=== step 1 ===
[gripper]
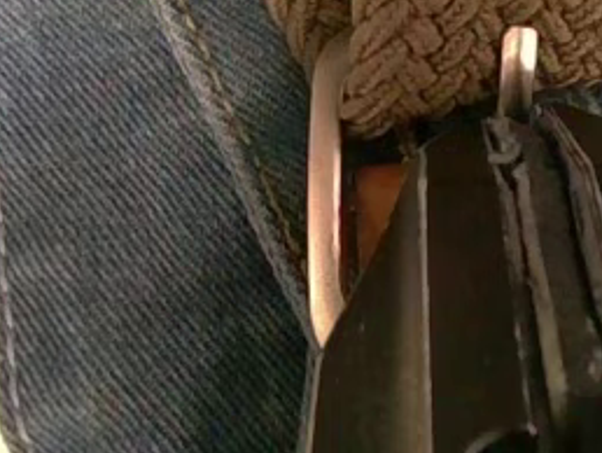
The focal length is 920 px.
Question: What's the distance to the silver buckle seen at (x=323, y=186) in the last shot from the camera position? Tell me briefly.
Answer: It's roughly 9.0 cm from the lens.

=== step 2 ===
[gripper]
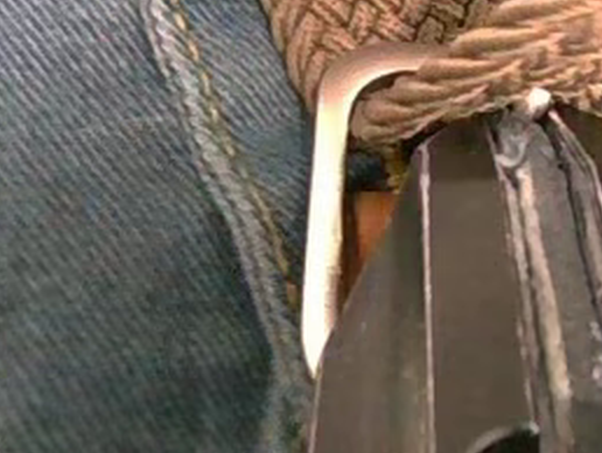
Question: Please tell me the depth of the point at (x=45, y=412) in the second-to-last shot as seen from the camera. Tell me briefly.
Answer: That's 12.0 cm.

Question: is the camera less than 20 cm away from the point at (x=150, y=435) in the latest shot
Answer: yes

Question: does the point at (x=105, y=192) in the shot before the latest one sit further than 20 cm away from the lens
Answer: no

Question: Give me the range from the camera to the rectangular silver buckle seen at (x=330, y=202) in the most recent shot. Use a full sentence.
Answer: The camera is 8.9 cm from the rectangular silver buckle seen at (x=330, y=202) in the most recent shot.

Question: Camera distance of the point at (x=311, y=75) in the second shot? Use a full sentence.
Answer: The point at (x=311, y=75) in the second shot sits about 10.0 cm away.

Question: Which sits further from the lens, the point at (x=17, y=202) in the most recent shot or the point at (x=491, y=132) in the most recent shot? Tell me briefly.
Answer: the point at (x=17, y=202) in the most recent shot

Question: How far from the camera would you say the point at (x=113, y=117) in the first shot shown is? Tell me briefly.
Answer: Roughly 11.7 cm.

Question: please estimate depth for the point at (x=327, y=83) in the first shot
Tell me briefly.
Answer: Around 9.3 cm.

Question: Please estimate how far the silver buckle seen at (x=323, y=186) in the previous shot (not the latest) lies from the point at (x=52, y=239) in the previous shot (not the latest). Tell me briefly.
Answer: The distance is about 4.4 cm.

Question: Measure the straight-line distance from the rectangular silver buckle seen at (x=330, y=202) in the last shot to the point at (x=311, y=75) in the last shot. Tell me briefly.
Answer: Approximately 1.8 cm.

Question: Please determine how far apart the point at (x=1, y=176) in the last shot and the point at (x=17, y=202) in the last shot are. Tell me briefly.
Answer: I'd say 0.5 cm.

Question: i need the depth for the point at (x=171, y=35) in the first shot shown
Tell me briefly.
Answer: It's about 11.0 cm away.

